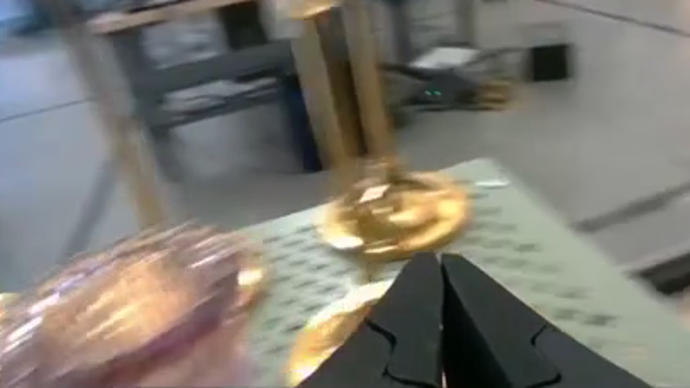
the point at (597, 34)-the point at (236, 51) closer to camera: point at (236, 51)
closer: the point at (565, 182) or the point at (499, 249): point at (499, 249)
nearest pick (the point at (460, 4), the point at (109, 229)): point at (109, 229)
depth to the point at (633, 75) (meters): 2.84
